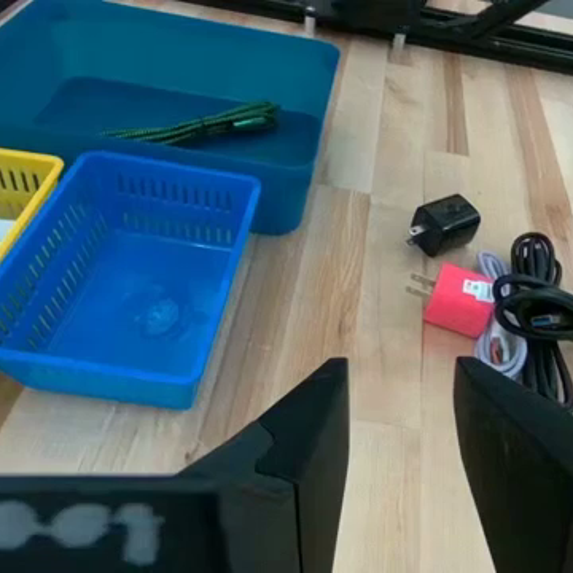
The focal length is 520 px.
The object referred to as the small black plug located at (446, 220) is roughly 5.4 centimeters long.
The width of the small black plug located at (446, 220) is 3.7 centimeters.
